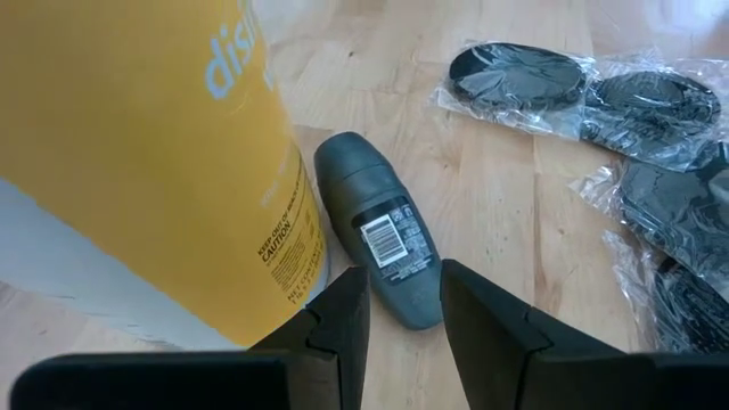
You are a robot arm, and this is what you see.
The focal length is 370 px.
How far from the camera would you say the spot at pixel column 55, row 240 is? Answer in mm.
74
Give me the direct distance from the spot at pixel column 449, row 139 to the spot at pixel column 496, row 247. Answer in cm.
8.7
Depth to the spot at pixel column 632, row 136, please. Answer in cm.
23.2
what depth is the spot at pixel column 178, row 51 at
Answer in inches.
2.8
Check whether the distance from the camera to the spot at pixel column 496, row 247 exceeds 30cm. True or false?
false
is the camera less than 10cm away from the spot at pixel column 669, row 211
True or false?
false
